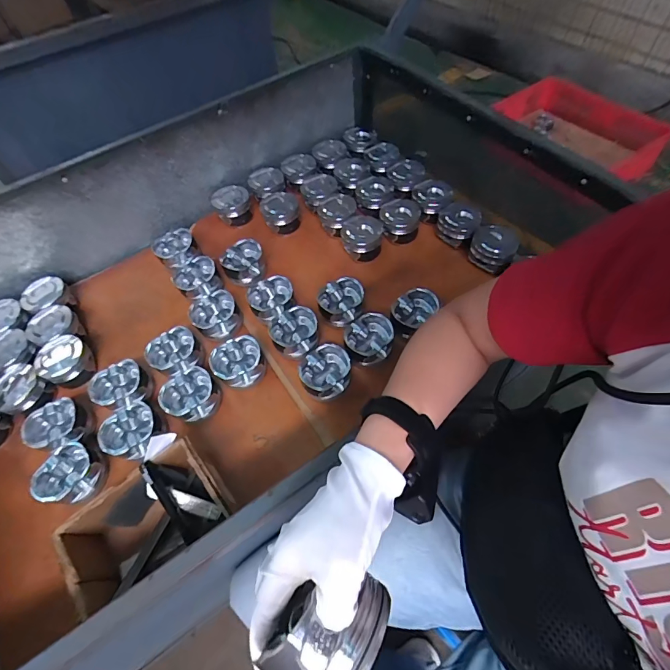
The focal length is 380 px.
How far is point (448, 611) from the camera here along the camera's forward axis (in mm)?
432

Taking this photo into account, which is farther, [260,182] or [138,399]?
[260,182]

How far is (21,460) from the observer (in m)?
0.635

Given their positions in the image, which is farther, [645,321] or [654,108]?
[654,108]

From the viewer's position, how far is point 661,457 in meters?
0.203

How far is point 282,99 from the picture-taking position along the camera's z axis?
819 millimetres

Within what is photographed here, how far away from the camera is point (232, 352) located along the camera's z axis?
66.3 cm

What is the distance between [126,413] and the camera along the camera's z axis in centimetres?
61.9

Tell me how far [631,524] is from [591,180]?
555 millimetres

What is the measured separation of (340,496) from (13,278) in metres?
0.853

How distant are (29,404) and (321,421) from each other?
20.07 inches

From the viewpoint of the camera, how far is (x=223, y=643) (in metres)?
0.798

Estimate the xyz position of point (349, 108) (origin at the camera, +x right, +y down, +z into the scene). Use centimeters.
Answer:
(3.5, -54.3, 91.9)

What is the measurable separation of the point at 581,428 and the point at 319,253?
24.84 inches

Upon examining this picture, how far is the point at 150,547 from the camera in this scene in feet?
1.762

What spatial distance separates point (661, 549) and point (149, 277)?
35.34 inches

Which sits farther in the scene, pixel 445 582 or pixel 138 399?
pixel 138 399

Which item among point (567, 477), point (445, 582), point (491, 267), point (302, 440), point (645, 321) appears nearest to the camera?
point (645, 321)

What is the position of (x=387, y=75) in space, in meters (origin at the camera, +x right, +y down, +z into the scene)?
(0.111, -0.548, 0.808)

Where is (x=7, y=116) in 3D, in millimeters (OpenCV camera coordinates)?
(-988, -657, 1155)

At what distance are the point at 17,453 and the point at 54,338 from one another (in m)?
0.199

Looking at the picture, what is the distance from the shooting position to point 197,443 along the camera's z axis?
2.064ft

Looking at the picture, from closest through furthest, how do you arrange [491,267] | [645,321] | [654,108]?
[645,321] < [491,267] < [654,108]
